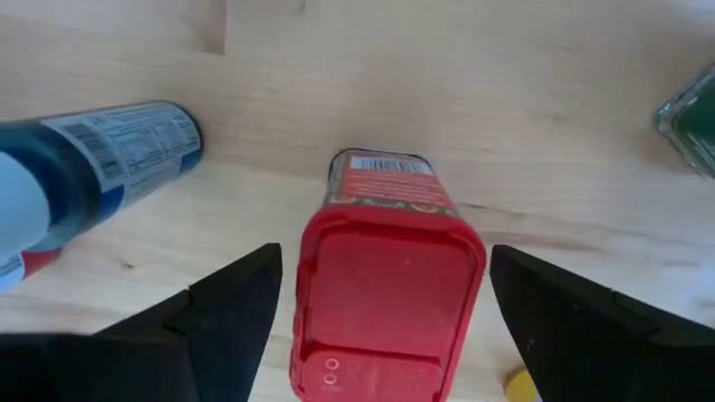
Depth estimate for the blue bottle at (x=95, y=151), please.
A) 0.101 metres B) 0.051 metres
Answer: A)
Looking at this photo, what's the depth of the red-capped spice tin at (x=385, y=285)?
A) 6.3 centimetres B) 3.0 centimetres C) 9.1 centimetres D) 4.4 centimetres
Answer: C)
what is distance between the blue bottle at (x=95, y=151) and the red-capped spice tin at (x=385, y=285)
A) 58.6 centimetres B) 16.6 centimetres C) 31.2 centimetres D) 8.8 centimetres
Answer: D)
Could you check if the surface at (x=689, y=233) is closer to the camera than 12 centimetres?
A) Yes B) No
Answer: B)
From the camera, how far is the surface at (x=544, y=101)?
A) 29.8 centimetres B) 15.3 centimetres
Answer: B)
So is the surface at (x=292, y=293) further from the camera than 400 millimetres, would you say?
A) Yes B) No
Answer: B)
